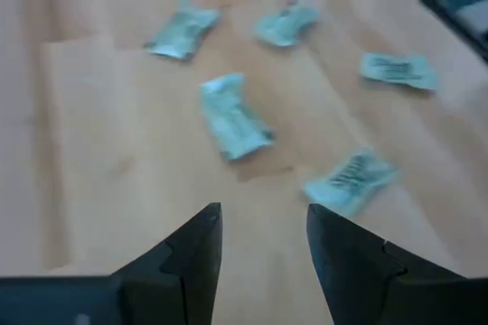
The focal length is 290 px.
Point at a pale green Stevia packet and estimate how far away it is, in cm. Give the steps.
Location: (241, 132)
Edges: (209, 127), (249, 108)
Apparent span = √((249 − 209)² + (127 − 108)²) = 44 px
Physical span ≈ 2.6 cm
Depth = focal length × physical span ÷ apparent span = 290 × 2.6 ÷ 44 = 17.1 cm
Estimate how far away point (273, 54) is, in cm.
21.4
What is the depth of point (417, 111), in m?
0.200
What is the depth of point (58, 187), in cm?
15.0
